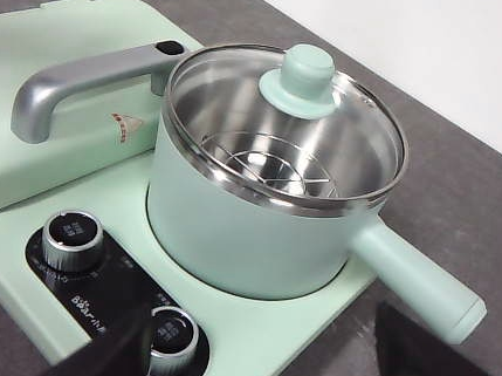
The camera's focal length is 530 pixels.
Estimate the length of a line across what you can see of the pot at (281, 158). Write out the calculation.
Actual size ≈ 28.2 cm
Opposite edges: (121, 53), (470, 332)
Apparent size = √((470 - 121)² + (332 - 53)²) = 447 px
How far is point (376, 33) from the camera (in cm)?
73.7
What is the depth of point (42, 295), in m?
0.30
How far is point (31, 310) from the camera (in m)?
0.29
